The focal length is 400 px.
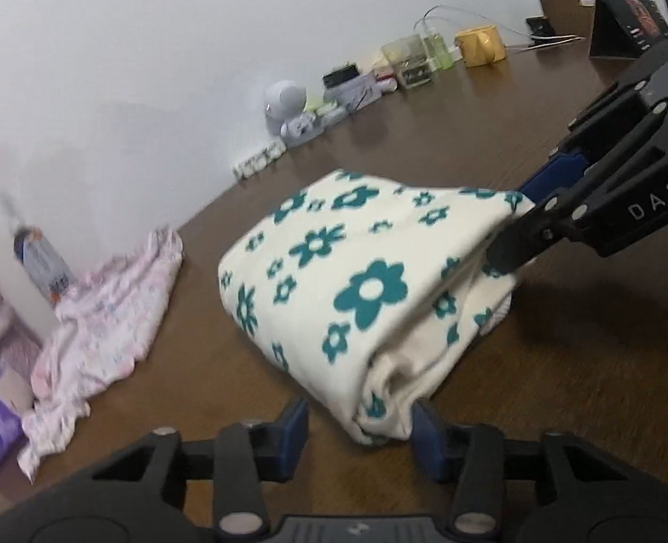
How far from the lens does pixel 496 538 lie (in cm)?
5.2

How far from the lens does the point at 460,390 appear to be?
168 millimetres

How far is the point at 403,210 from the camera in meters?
0.200

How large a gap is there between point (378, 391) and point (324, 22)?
0.884m

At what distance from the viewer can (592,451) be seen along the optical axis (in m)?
0.073

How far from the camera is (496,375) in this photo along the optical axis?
0.542 feet

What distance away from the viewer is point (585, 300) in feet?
0.562

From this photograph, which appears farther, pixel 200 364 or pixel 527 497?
pixel 200 364

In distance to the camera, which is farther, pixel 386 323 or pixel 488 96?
pixel 488 96

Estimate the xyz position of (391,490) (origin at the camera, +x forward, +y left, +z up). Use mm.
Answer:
(145, -23, -89)

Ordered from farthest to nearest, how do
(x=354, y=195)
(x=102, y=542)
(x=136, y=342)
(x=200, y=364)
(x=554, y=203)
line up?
(x=136, y=342) > (x=200, y=364) > (x=354, y=195) > (x=554, y=203) > (x=102, y=542)

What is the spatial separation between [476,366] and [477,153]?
0.259m

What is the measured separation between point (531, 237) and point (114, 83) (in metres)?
0.714

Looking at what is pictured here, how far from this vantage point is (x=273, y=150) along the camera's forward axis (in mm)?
743

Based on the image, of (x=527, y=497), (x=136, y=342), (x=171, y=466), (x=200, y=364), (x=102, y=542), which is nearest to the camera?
(x=102, y=542)

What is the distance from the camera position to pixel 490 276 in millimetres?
181

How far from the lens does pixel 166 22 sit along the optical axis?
60.0 centimetres

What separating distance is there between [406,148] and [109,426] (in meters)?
0.427

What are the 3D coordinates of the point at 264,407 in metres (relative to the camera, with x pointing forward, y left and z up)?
(0.220, 0.041, -0.078)

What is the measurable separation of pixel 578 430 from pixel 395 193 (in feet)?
0.496

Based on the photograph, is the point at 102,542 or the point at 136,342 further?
the point at 136,342

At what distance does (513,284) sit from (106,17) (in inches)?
30.59

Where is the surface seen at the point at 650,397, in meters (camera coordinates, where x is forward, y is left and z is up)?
(0.116, -0.125, -0.047)
